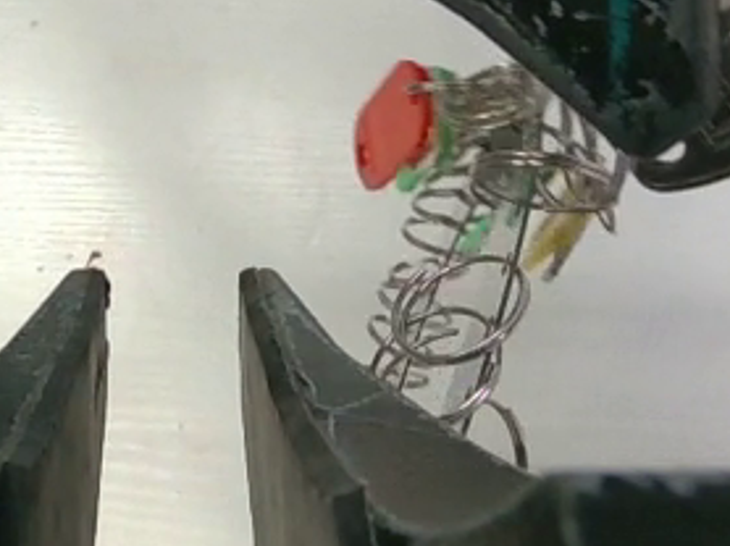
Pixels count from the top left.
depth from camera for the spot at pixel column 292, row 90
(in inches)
Somewhere near 15.8 in.
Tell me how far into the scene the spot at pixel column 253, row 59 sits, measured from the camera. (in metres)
I'd estimate 0.403 m.
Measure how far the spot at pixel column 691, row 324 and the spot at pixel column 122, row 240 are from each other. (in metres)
I get 0.211 m.
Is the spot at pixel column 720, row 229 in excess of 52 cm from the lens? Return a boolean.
false
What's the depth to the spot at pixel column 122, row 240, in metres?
About 0.383 m.
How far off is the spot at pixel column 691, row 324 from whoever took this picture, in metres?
Approximately 0.399 m.
